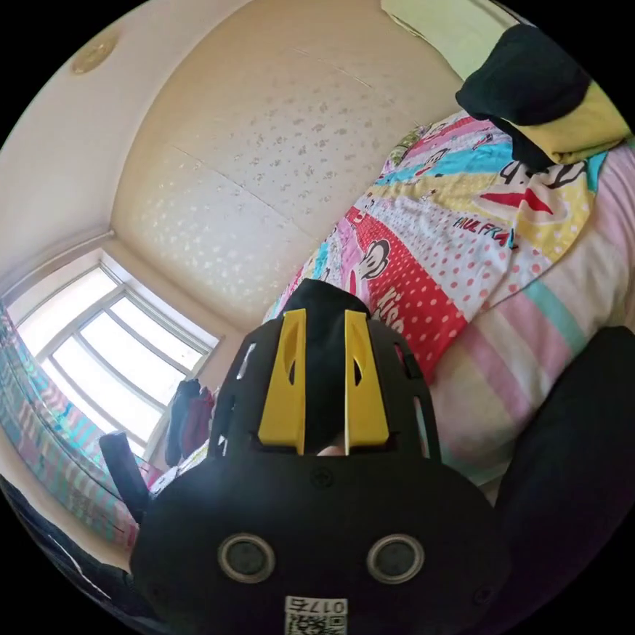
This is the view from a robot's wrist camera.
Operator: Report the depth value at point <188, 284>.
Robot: Around 204.7 centimeters.
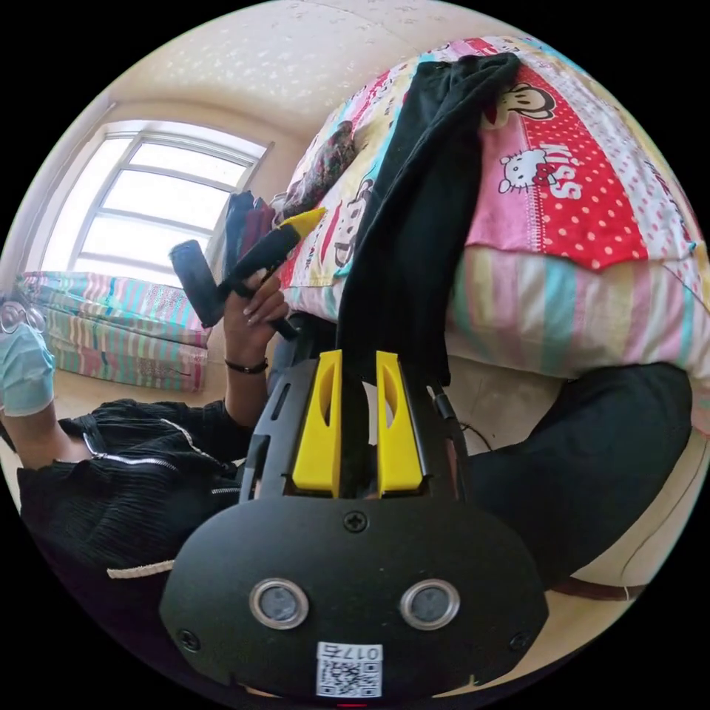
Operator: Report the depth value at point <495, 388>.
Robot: Around 66.6 centimeters.
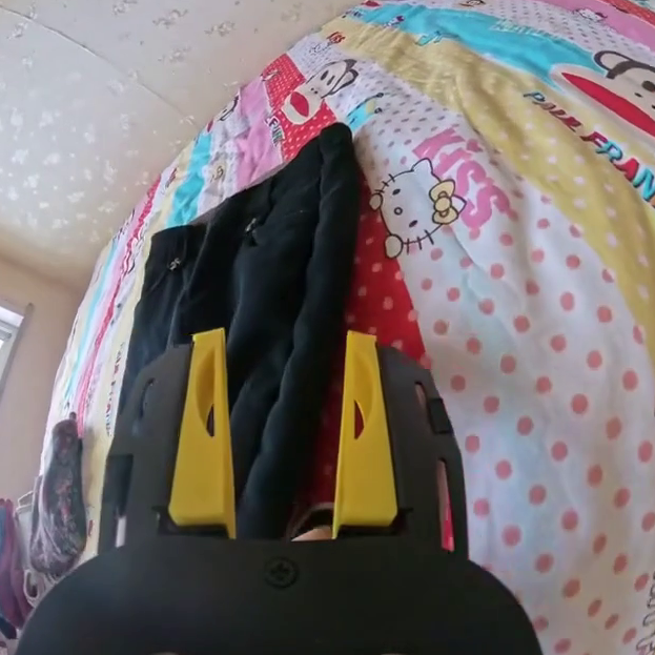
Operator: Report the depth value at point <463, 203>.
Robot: Around 18.3 centimeters.
